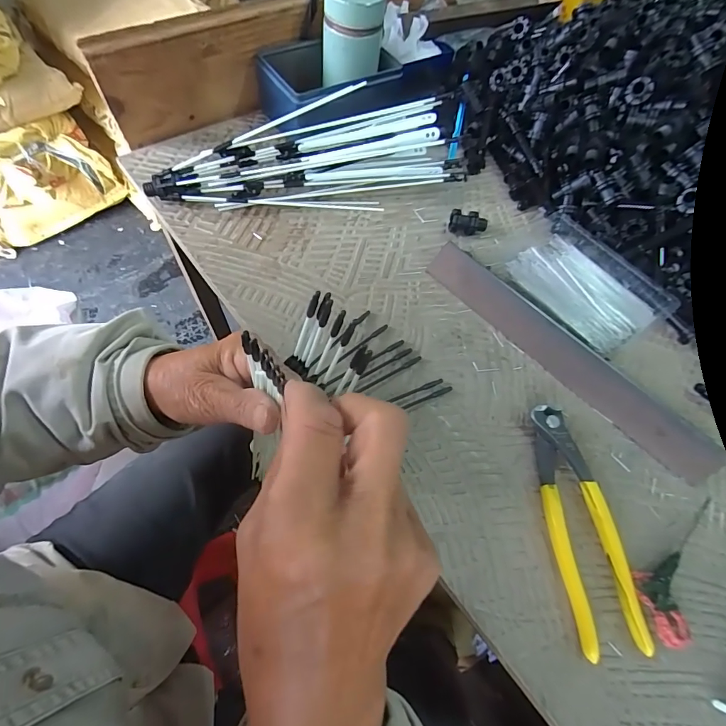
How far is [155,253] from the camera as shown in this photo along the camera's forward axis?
1435mm

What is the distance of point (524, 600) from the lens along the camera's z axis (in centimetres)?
27.1

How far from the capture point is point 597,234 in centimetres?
41.2

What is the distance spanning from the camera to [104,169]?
1.32 meters

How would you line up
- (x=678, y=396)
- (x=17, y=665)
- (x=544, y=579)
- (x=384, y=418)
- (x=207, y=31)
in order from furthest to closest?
(x=207, y=31)
(x=678, y=396)
(x=544, y=579)
(x=17, y=665)
(x=384, y=418)

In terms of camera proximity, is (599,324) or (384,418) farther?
(599,324)

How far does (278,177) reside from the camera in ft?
1.34

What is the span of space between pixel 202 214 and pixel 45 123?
1281mm

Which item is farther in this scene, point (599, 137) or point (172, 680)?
point (599, 137)

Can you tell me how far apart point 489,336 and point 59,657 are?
35.8cm

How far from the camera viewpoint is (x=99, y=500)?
0.46m

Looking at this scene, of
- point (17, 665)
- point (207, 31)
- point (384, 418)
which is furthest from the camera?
point (207, 31)

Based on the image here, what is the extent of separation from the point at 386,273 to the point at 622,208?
27.0 centimetres

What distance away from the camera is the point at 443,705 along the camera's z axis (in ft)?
1.32

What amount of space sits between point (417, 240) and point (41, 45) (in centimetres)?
169.5

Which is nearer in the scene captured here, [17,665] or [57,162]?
[17,665]

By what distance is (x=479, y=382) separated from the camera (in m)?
0.35

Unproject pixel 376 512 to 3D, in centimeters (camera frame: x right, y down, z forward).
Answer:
(0.4, 4.8, 13.1)

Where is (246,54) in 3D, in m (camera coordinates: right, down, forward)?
(-0.128, -0.338, 0.445)

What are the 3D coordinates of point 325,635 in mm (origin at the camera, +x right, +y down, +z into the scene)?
(-12, 87, 130)

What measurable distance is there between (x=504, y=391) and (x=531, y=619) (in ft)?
0.54

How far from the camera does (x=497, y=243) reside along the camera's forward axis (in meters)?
0.43

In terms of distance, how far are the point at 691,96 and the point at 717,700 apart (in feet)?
1.70
